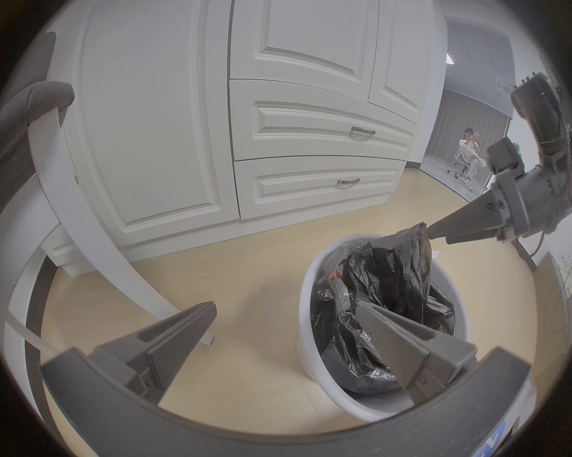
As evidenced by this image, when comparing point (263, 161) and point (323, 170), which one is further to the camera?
point (323, 170)

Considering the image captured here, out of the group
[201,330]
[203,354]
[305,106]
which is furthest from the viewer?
[305,106]

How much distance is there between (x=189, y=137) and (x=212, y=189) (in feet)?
0.46

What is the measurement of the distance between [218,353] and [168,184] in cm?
40.1

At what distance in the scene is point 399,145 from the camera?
51.3cm

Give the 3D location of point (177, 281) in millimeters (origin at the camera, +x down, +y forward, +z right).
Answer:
(151, 373, -310)

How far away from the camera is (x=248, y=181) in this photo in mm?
395

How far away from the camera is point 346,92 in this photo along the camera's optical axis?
1.037 ft

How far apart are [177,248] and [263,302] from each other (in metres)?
0.33

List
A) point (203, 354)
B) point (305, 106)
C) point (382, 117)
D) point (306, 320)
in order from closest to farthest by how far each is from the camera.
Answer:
point (306, 320)
point (203, 354)
point (305, 106)
point (382, 117)

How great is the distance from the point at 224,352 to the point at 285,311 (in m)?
0.17

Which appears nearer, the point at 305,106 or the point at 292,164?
the point at 305,106

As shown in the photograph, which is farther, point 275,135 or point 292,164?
point 292,164

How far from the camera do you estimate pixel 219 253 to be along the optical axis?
1.521 ft

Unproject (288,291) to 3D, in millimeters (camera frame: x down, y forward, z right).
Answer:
(164, 389, 7)

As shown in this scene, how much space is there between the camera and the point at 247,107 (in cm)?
27.2

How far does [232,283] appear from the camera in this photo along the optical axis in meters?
0.40

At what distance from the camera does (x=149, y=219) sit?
334mm

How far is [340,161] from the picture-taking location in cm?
46.5

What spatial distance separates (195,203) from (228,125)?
0.690 feet

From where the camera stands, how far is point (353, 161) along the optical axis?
0.48 m

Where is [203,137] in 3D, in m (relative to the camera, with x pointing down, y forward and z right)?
(-0.199, 0.279, -0.178)

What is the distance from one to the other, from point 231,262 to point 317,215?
367 millimetres
